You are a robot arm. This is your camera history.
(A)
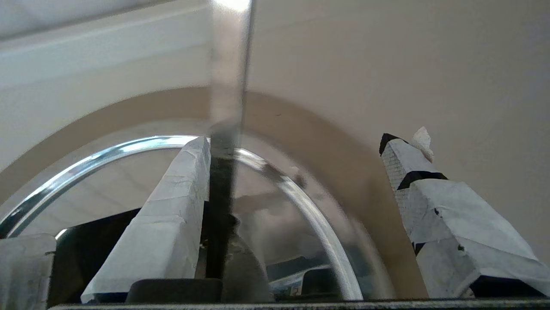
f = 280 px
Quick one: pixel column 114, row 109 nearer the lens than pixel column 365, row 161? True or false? False
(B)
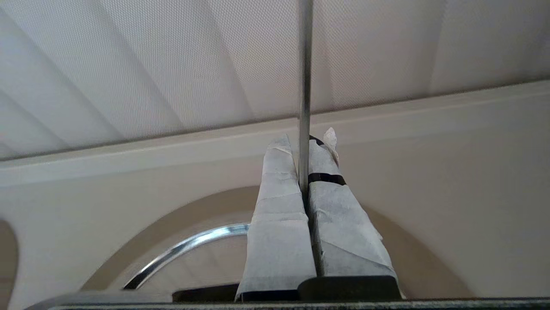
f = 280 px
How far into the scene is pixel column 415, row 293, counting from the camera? 17.3 centimetres
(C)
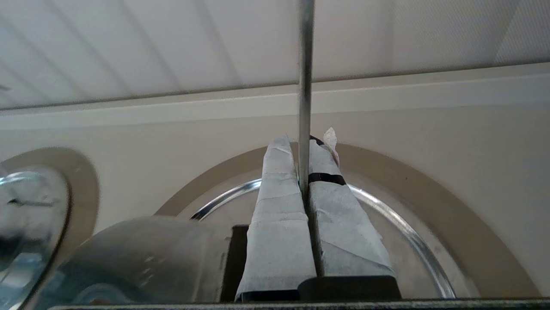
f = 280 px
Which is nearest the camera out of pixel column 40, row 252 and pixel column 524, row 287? Pixel column 524, row 287
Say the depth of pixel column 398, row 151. 24.6 centimetres
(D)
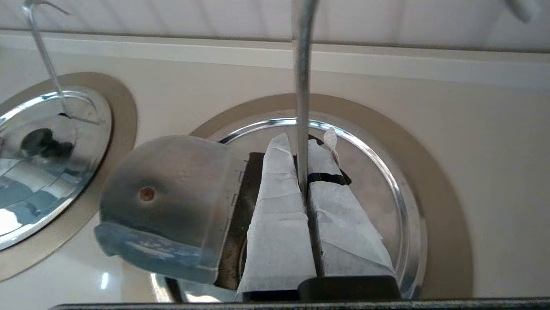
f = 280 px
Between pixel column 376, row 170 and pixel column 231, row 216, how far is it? 14.6 centimetres
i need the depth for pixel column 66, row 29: 46.2 centimetres
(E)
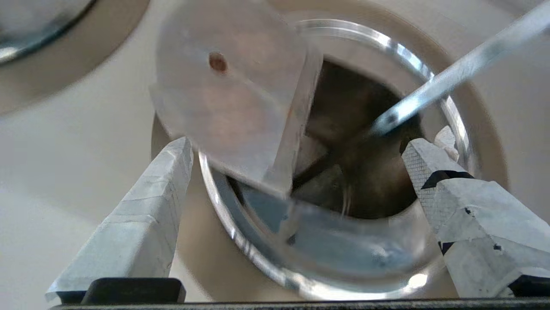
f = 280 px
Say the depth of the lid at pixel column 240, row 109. 19.5 centimetres
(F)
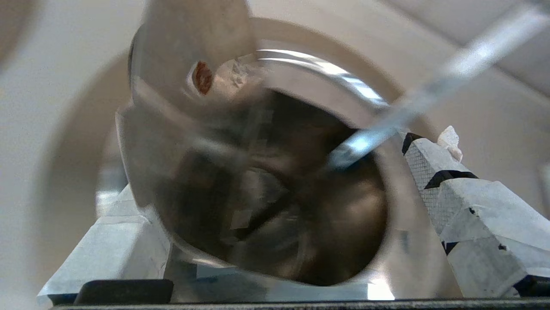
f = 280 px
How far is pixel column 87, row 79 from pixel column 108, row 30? 4.4 centimetres
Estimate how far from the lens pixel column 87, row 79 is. 18.3 centimetres
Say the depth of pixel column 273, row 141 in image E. 20.5 centimetres
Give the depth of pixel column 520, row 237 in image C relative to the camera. 18.4 centimetres
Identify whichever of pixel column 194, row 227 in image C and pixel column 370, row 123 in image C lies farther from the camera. Pixel column 370, row 123 in image C
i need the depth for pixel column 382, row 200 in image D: 25.3 centimetres
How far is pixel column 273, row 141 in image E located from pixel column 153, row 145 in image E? 9.1 centimetres
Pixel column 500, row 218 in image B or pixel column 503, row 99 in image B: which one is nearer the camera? Pixel column 500, row 218 in image B
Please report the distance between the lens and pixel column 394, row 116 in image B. 24.4 centimetres
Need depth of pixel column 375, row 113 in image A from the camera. 16.1 centimetres
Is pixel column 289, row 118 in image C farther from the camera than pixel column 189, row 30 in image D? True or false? False
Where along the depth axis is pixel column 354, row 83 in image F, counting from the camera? 23.0 centimetres
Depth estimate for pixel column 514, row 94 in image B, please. 22.7 centimetres
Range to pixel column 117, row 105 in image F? 18.2 centimetres
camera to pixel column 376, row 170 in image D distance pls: 26.8 centimetres
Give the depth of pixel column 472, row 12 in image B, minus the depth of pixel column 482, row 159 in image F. -9.9 centimetres
